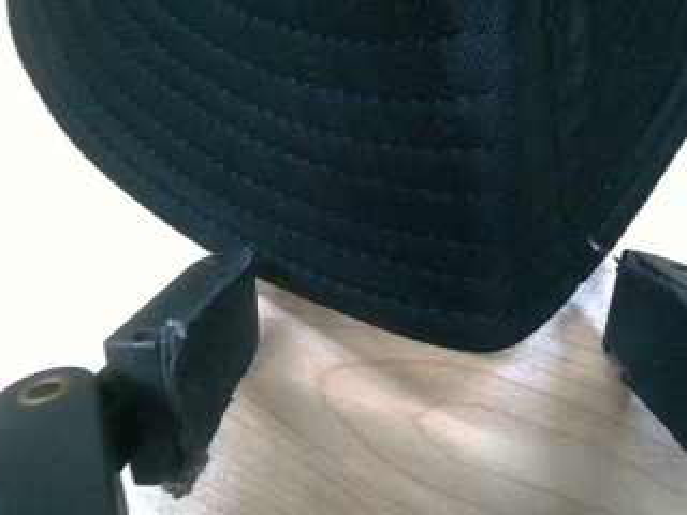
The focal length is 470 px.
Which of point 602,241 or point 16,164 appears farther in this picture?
point 16,164

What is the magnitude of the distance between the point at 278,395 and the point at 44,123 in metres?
0.11

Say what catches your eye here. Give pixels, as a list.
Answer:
- stitched brim (383,162)

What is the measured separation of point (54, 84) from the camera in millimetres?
149

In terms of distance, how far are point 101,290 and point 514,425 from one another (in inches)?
4.27

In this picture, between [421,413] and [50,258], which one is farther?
[50,258]

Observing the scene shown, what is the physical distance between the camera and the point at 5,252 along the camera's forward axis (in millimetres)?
132

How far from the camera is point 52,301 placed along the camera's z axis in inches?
4.97

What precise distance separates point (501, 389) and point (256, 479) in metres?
0.06

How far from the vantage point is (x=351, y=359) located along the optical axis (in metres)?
0.11

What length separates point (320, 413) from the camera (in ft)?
0.36

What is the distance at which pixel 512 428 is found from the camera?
103 mm

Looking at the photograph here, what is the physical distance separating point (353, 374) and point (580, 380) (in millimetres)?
54

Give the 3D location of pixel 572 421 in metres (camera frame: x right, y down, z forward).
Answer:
(0.052, 0.038, 0.102)

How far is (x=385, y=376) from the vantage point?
111 mm

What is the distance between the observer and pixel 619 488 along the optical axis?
0.10 meters

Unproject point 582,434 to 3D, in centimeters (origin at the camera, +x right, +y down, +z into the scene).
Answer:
(5.4, 4.0, 10.1)

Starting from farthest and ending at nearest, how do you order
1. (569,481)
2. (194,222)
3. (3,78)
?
(3,78), (194,222), (569,481)
